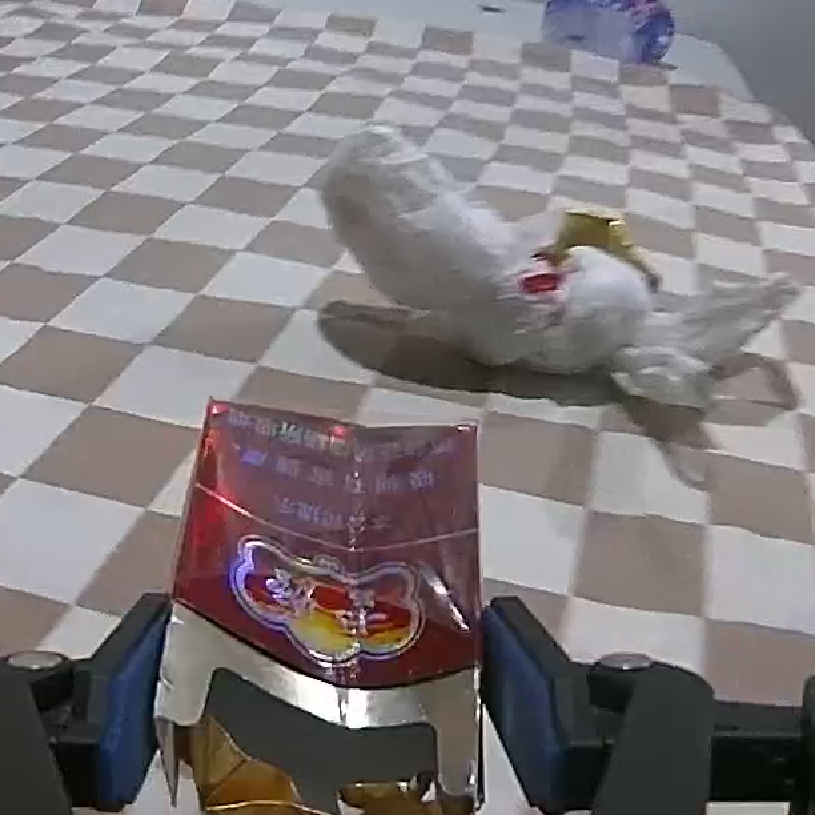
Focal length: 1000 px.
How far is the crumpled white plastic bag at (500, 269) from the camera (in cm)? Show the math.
Actual span ~ 15.6 cm
Endpoints: (318, 199), (731, 359)
Span in pixels = sqrt((731 - 318)**2 + (359 - 199)**2) = 443 px
Distance = focal length * actual span / span in pixels = 1000 * 15.6 / 443 = 35.2 cm
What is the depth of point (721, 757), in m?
0.09
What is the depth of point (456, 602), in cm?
13.9
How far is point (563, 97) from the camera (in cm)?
66.9
